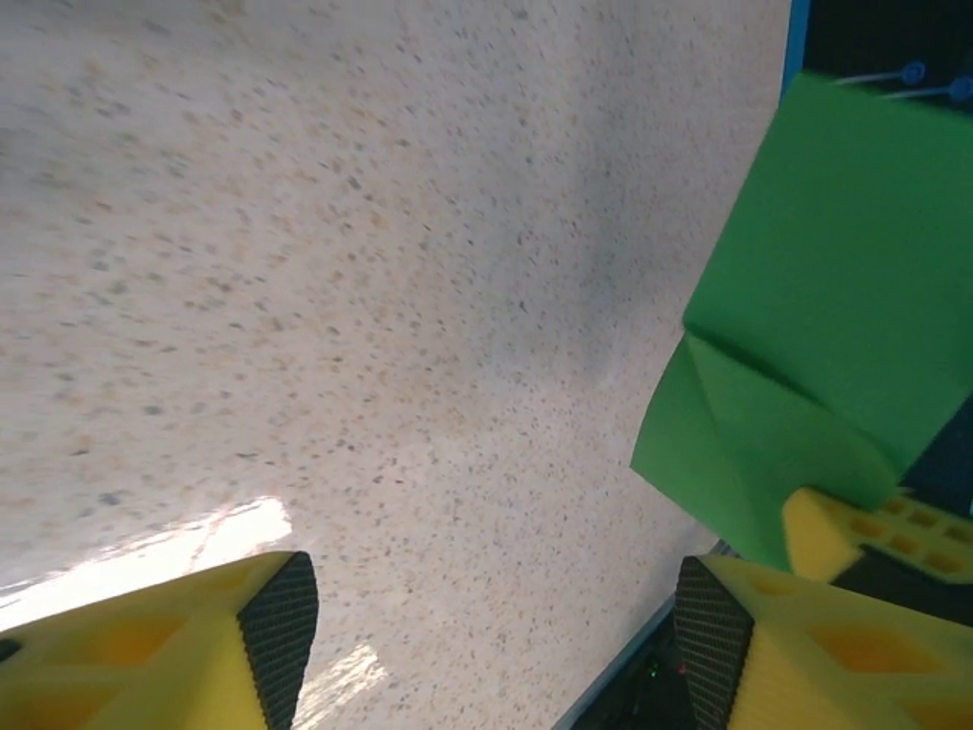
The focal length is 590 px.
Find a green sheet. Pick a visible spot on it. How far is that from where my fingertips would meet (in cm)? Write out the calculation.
Where the fingertips would meet: at (494, 581), depth ≈ 9.3 cm
Green sheet: at (823, 364), depth ≈ 21.6 cm
Forward = object depth - fingertip depth = 21.6 - 9.3 = 12.3 cm
Right of the fingertips ≈ 12.2 cm
Down from the fingertips ≈ -3.4 cm
Distance = √(forward² + right² + down²) = √(12.3² + 12.2² + (-3.4)²) = 17.7 cm
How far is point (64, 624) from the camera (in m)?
0.067
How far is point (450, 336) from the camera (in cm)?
25.7
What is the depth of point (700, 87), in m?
0.408
